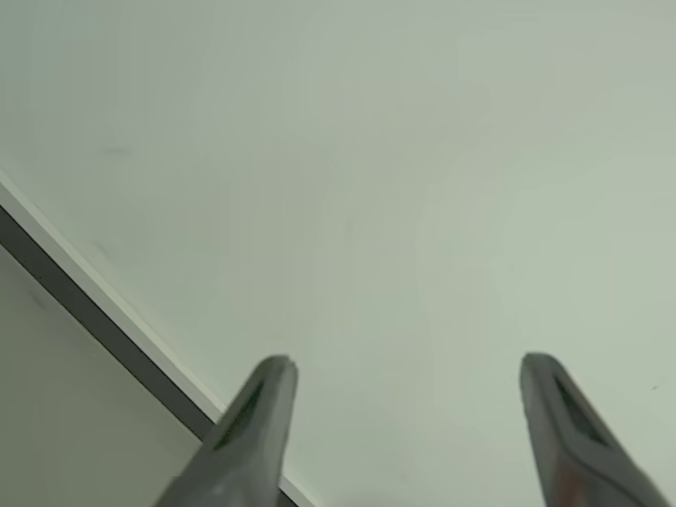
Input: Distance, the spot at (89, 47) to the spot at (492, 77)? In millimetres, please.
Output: ~403 millimetres
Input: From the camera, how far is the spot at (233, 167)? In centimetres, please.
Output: ~63.6 centimetres
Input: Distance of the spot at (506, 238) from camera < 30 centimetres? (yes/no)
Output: no
